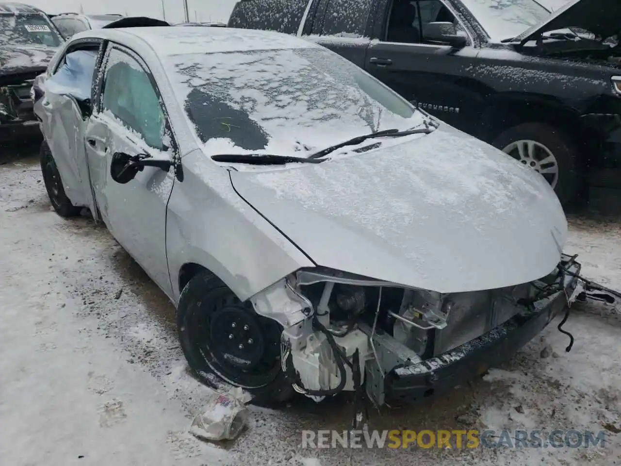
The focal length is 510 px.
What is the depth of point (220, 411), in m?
2.27
